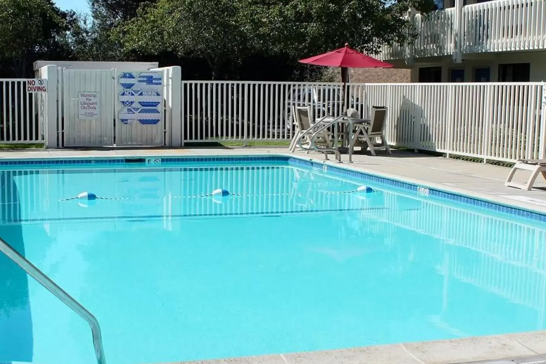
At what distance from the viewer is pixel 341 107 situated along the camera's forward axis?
1995cm

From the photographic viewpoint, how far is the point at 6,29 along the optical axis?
819 inches

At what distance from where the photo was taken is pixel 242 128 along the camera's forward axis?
2029 centimetres

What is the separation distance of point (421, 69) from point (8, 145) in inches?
525

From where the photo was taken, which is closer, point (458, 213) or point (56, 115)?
point (458, 213)

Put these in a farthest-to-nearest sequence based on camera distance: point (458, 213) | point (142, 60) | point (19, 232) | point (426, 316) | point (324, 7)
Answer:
1. point (142, 60)
2. point (324, 7)
3. point (458, 213)
4. point (19, 232)
5. point (426, 316)

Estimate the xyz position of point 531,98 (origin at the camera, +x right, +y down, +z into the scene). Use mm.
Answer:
(4517, -1451, 14524)

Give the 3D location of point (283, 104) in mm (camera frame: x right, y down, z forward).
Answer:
(257, -1940, 20251)

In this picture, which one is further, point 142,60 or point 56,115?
point 142,60

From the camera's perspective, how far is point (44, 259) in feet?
26.8

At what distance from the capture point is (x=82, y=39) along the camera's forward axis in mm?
33575

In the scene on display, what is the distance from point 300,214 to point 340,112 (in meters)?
9.02

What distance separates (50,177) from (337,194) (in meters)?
5.24

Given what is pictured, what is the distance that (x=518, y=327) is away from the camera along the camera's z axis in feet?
20.8

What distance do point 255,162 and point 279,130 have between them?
3.61 m

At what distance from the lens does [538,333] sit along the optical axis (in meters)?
4.79

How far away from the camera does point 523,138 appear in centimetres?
1499

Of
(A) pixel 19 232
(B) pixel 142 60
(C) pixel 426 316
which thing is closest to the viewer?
(C) pixel 426 316

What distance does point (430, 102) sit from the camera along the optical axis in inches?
701

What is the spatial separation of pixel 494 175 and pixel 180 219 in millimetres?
5900

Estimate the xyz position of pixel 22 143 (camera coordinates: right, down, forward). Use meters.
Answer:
(-6.04, -0.94, 19.14)

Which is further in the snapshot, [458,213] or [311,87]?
[311,87]

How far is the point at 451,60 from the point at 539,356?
2034 centimetres
